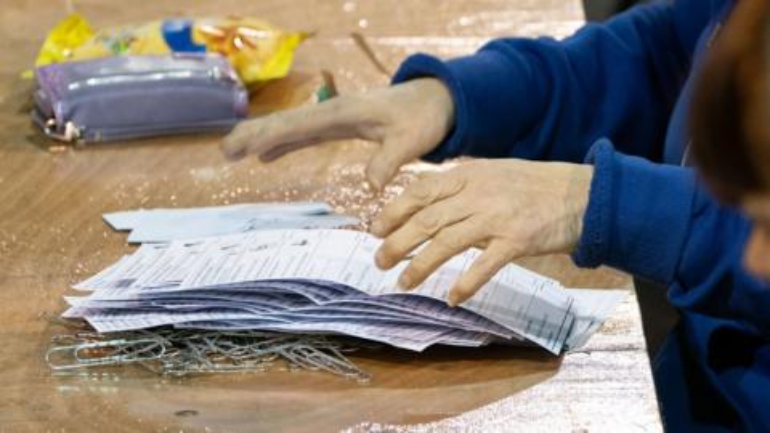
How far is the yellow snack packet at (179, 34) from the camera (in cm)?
350.0
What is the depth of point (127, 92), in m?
3.421
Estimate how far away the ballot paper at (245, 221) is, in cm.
324.4
